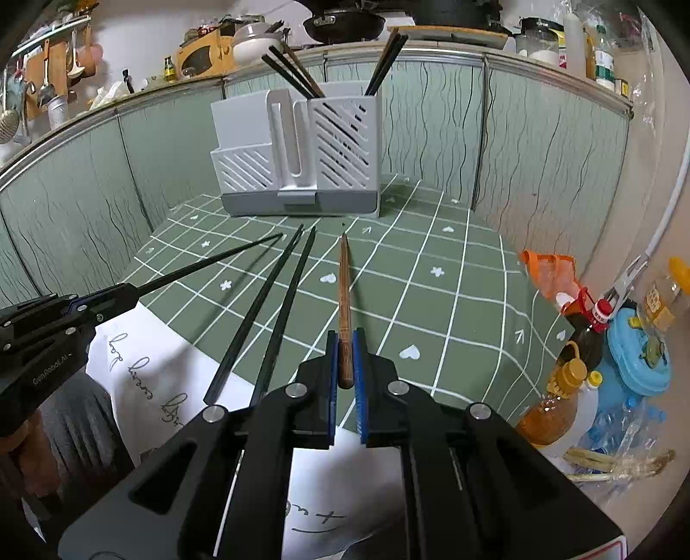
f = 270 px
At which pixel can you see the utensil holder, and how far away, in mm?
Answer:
302,155, 313 millimeters
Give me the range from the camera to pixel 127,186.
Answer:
About 580 millimeters
